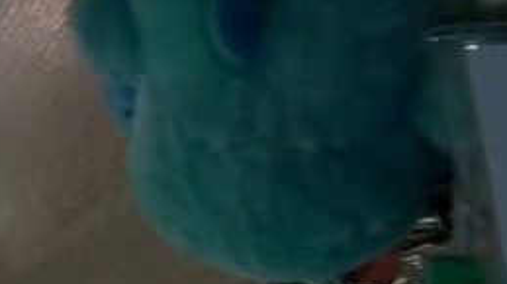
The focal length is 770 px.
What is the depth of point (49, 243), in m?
0.336
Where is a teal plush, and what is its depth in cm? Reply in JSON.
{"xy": [251, 38], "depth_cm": 12.8}
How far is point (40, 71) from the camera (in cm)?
26.1
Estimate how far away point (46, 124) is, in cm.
27.8
